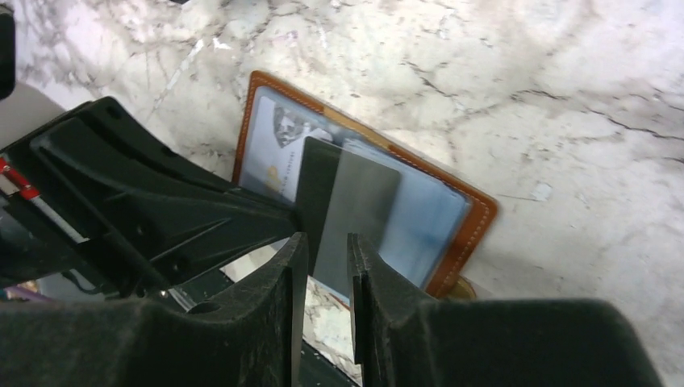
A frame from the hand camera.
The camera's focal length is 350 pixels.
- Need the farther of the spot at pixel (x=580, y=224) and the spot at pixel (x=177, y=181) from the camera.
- The spot at pixel (x=177, y=181)
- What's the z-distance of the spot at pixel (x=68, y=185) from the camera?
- 0.156 m
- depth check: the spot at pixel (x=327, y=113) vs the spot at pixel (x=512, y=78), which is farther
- The spot at pixel (x=327, y=113)
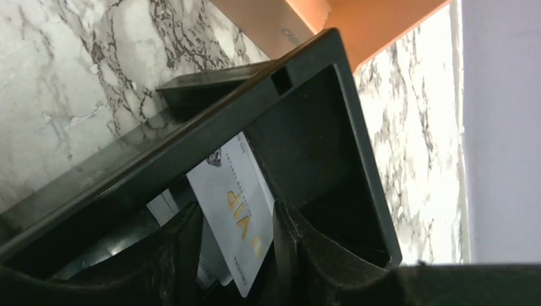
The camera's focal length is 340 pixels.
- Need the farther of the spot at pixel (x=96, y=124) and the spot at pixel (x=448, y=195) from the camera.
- The spot at pixel (x=448, y=195)
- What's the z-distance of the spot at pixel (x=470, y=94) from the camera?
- 0.418 m
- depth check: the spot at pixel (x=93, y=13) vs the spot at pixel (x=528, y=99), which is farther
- The spot at pixel (x=528, y=99)
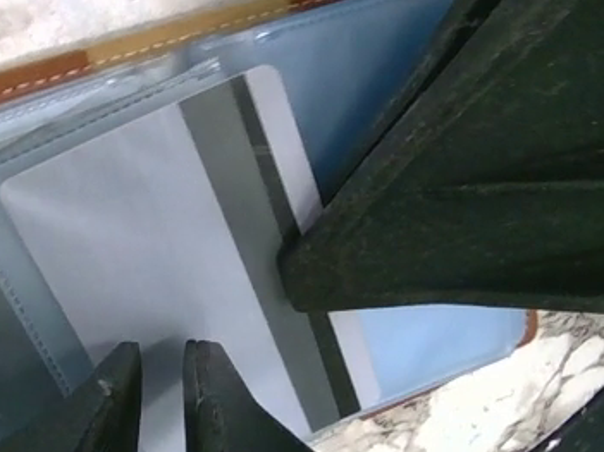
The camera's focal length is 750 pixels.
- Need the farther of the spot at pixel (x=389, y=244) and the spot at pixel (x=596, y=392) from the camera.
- The spot at pixel (x=596, y=392)
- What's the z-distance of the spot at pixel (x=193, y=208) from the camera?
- 0.142 m
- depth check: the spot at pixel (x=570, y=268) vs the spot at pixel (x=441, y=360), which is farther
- The spot at pixel (x=441, y=360)
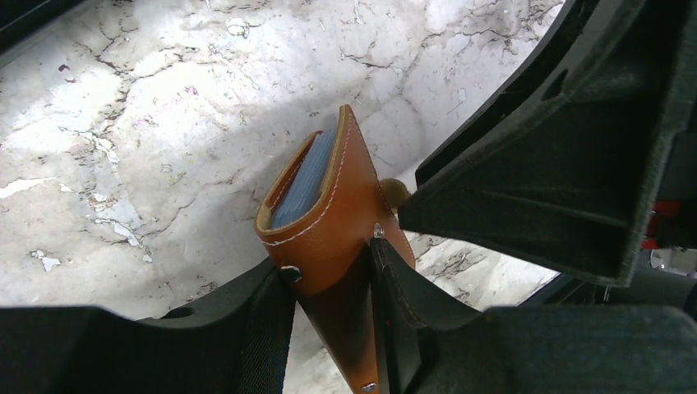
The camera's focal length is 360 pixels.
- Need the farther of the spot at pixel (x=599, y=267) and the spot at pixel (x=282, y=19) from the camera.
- The spot at pixel (x=282, y=19)
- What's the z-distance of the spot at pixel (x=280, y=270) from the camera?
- 0.105 m
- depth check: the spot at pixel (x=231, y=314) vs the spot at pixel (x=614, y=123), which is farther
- The spot at pixel (x=614, y=123)
